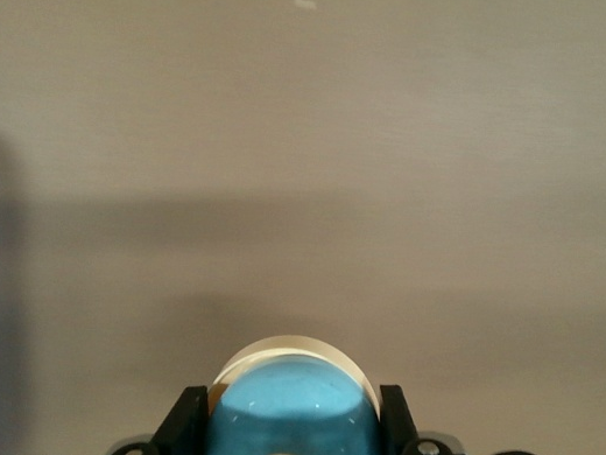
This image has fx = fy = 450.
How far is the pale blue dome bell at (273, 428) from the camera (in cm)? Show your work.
Actual span ~ 5.2 cm
Opposite edges: (209, 428), (379, 428)
Span in the image = 379 - 209 = 170 px
Distance from the camera = focal length * actual span / span in the image = 450 * 5.2 / 170 = 13.8 cm
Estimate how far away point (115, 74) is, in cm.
25.4
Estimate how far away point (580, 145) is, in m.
0.26
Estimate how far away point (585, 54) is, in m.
0.25
